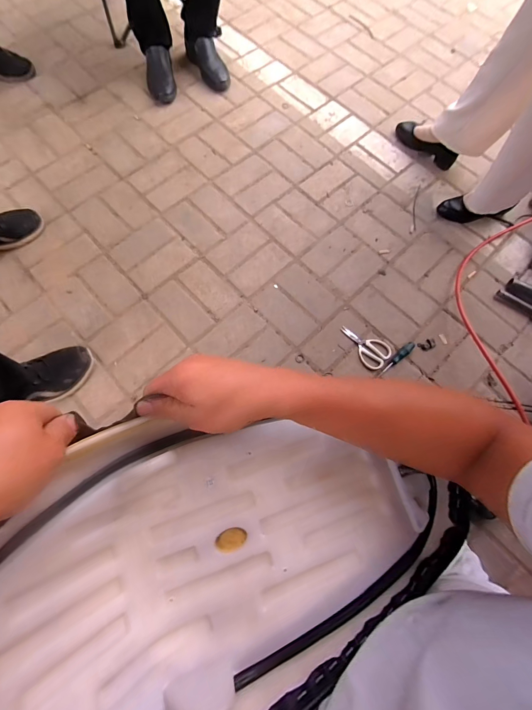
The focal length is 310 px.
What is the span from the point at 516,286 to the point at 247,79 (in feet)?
3.748

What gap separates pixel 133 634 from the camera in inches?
11.00

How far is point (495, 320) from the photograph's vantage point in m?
0.858

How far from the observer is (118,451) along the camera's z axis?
0.292 meters

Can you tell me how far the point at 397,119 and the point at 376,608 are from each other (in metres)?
1.355

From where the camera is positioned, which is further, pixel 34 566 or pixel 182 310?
pixel 182 310

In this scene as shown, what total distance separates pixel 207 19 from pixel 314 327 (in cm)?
108.8

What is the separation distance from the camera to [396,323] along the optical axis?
870mm

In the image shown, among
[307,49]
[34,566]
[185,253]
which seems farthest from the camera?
[307,49]

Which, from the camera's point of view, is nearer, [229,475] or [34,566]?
[34,566]

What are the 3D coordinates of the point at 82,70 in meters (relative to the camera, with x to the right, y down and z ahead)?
(-0.654, -1.011, 1.116)

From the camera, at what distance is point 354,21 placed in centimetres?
124.5

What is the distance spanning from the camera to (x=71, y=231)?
92.4cm

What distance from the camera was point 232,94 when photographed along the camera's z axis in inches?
43.84

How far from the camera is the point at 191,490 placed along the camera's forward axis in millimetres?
321

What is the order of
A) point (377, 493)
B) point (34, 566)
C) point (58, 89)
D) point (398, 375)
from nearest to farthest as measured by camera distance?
point (34, 566)
point (377, 493)
point (398, 375)
point (58, 89)

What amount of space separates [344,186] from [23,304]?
1020mm

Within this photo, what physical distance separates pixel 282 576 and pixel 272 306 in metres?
0.665

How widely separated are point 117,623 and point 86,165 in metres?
1.206

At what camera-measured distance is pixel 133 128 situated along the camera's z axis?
105.0cm

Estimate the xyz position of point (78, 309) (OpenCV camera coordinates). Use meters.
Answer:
(-0.510, -0.125, 0.853)

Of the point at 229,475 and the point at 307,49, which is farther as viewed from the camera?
the point at 307,49

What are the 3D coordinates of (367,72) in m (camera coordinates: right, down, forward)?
(0.380, -1.056, 1.171)
